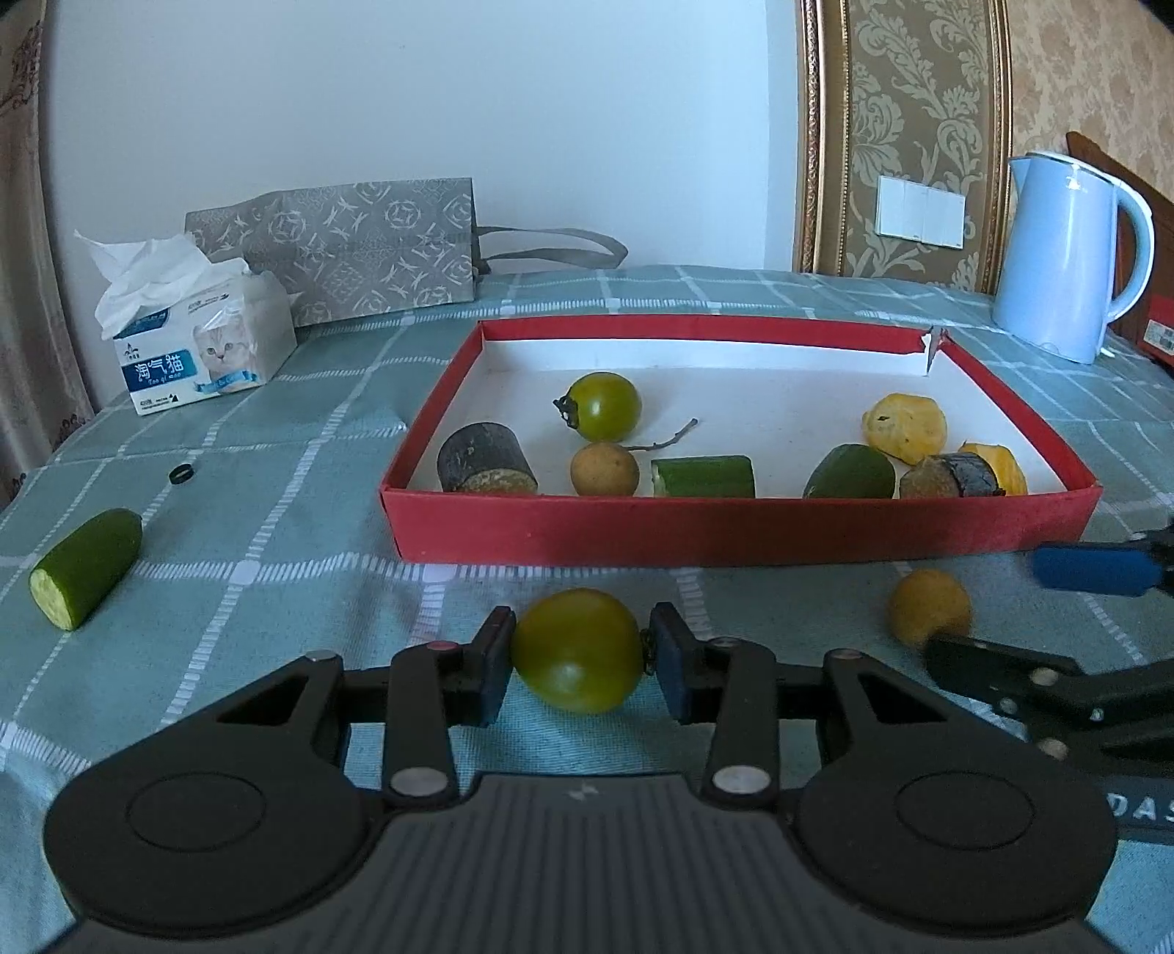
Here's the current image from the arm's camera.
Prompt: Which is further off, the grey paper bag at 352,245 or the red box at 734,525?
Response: The grey paper bag is further.

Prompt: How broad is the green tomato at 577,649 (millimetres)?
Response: roughly 32 mm

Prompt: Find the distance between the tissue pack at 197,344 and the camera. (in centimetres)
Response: I'd say 32.1 cm.

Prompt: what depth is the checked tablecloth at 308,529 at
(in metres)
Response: The camera is 0.219 m from the checked tablecloth at 308,529.

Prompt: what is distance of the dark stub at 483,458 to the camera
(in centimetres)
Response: 19.6 cm.

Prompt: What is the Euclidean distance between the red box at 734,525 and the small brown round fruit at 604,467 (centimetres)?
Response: Just about 5.4 cm.

